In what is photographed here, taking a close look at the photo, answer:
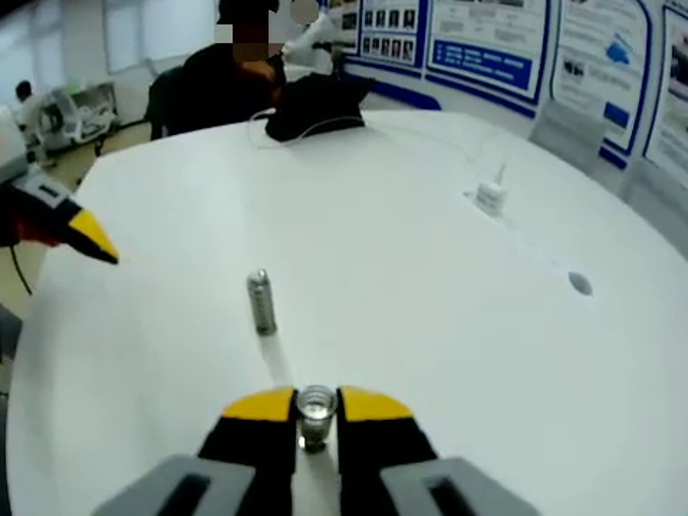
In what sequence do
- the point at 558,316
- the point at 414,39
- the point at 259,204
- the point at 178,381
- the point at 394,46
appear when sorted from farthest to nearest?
1. the point at 394,46
2. the point at 414,39
3. the point at 259,204
4. the point at 558,316
5. the point at 178,381

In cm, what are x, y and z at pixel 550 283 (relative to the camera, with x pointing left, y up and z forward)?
(-23.4, -3.1, 28.3)

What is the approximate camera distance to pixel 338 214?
35.0 centimetres

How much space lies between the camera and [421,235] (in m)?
0.331

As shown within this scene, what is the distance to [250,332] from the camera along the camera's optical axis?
21.5 centimetres

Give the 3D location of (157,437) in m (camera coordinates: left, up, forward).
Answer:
(0.114, -0.116, 0.139)

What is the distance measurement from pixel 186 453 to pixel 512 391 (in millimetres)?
227

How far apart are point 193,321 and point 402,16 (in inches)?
128.68

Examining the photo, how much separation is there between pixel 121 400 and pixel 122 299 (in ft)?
0.338

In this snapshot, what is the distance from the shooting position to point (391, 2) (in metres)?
2.284

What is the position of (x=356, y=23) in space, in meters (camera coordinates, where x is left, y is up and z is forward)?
(-0.224, 2.827, 2.868)

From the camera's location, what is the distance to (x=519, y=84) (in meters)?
1.645

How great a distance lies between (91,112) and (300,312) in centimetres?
267.1

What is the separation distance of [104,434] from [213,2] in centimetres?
472.2

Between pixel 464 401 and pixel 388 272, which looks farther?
pixel 388 272

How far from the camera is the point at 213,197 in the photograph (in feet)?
1.191

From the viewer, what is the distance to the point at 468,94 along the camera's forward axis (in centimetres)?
209.6

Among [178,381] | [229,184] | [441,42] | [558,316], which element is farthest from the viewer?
[441,42]

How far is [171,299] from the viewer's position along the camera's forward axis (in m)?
0.228

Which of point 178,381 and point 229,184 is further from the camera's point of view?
point 229,184

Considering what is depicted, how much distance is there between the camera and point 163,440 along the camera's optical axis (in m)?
0.139

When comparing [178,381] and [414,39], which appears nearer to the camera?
[178,381]

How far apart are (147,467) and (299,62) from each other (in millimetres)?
2542
